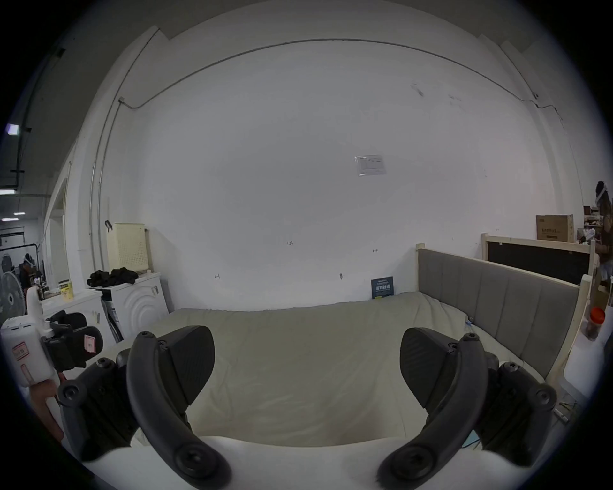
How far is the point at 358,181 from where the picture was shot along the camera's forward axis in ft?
4.10

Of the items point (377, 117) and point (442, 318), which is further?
point (377, 117)

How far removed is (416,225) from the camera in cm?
123.8

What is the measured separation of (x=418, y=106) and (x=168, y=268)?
2.83 metres

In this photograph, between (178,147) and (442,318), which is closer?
(442,318)

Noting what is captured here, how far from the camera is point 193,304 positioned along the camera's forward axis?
55.71 inches

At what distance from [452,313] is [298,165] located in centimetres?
136.3

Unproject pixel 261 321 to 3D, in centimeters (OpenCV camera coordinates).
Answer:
(-28.9, 49.4, 108.5)

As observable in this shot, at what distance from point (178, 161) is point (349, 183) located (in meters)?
1.58

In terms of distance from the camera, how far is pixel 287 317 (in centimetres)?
112.4

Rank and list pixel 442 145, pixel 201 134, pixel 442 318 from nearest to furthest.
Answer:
pixel 442 318 < pixel 442 145 < pixel 201 134

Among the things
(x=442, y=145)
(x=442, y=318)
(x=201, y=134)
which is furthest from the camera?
(x=201, y=134)

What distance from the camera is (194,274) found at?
139.4 centimetres

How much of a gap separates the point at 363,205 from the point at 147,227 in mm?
2080

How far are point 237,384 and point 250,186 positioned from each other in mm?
1268

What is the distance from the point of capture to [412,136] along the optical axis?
1.18 meters

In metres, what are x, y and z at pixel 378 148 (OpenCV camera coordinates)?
(0.559, -0.754, 1.214)

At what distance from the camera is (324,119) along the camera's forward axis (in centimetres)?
122.1

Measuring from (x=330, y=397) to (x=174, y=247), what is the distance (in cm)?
168.1

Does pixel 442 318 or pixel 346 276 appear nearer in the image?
pixel 442 318

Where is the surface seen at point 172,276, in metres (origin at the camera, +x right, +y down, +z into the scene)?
(-1.291, 0.297, 1.416)

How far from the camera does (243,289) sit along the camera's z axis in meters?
1.36

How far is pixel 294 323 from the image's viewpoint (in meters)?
1.02
